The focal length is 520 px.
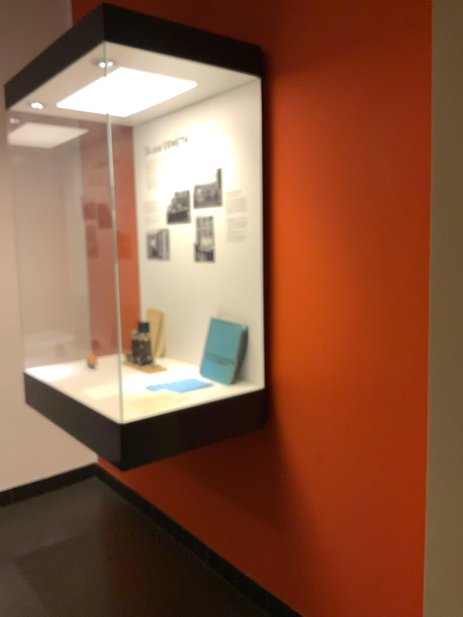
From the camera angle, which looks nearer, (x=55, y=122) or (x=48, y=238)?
(x=55, y=122)

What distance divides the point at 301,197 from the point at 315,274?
261 mm

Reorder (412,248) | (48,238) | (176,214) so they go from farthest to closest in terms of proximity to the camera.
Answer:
1. (48,238)
2. (176,214)
3. (412,248)

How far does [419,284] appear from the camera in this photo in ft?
4.63

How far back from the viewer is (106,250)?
9.71ft

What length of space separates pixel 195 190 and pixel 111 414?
99cm

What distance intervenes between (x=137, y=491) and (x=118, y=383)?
1087 mm

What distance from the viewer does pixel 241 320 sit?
198cm

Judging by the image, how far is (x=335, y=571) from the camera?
1740mm

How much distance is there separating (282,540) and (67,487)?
1.65m

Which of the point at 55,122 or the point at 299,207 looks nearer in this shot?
the point at 299,207

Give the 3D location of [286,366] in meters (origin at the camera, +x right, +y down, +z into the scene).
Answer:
(0.20, 0.23, 1.84)

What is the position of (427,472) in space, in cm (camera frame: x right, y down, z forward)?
(49, 43, 130)

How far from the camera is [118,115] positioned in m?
2.31

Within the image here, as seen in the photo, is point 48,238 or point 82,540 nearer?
point 82,540

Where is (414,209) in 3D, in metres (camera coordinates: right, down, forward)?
(0.49, -0.25, 1.40)

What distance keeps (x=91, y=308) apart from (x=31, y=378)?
1.06 meters

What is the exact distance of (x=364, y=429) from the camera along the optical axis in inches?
63.0

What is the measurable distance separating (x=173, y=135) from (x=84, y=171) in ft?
3.15

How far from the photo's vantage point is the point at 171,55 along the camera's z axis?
156 cm

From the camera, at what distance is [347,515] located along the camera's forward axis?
5.53 feet

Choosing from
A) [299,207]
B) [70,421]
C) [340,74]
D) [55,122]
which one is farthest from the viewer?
[55,122]

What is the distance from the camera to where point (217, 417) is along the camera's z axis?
179 centimetres
